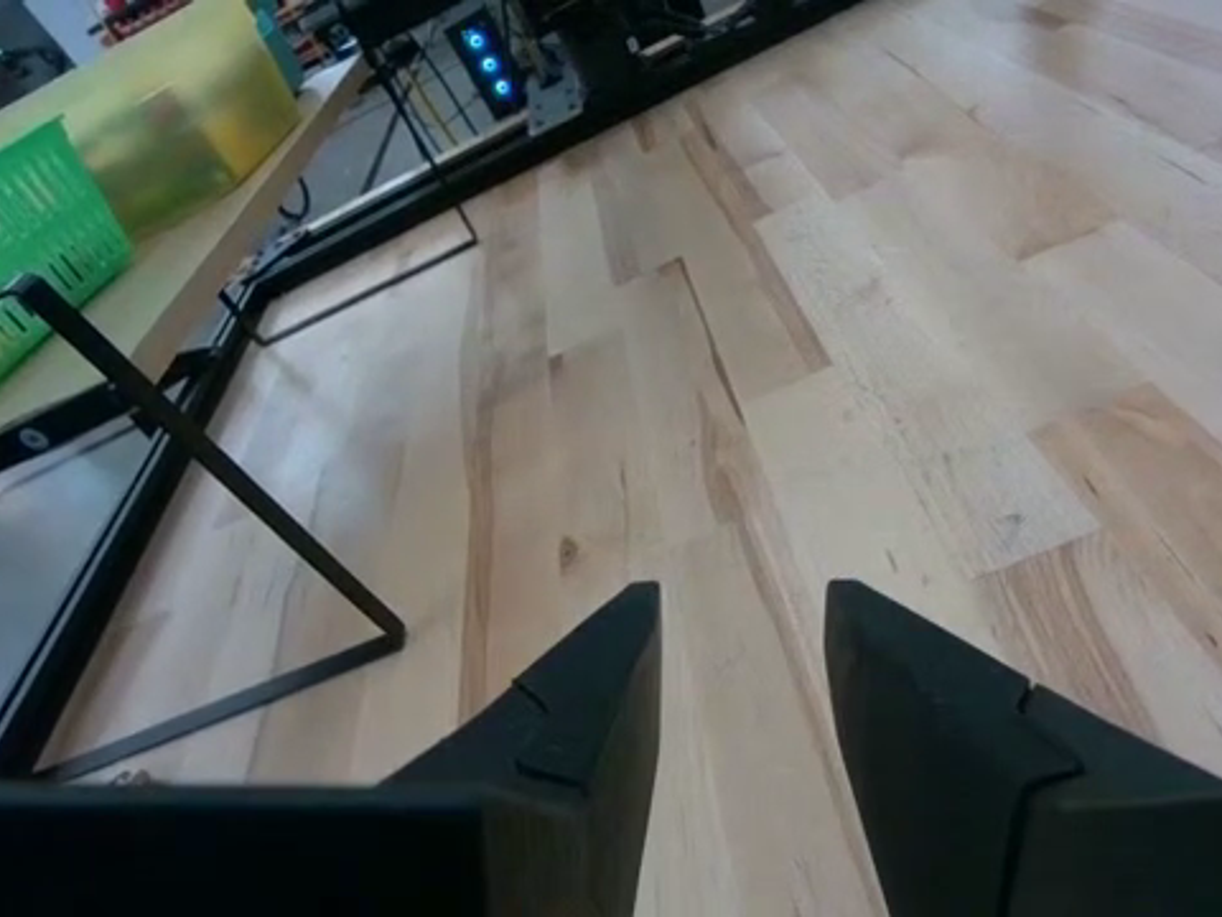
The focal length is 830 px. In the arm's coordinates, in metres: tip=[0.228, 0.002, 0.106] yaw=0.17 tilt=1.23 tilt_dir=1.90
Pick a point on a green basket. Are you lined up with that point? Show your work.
Green basket: pixel (16, 217)
Where the gripper would land, going straight down: below the image
Error right in the image ≈ -0.218 m
Error up in the image ≈ 0.185 m
Image right, in the arm's axes = (cos(yaw), sin(yaw)) = (cos(0.17), sin(0.17)) = (0.986, 0.169)
Image up, in the arm's axes = (-sin(yaw), cos(yaw)) = (-0.169, 0.986)
Move = error right · image right + error up · image up = -0.218 · (0.986, 0.169) + 0.185 · (-0.169, 0.986) = (-0.246, 0.146) m
New position = tip + move = (0.228, 0.002) + (-0.246, 0.146) = (-0.018, 0.148) m
Distance to move = √((-0.246)² + 0.146²) = 0.286 m
Lined up (within 0.02 m)? 0.286 ≥ 0.02, so no
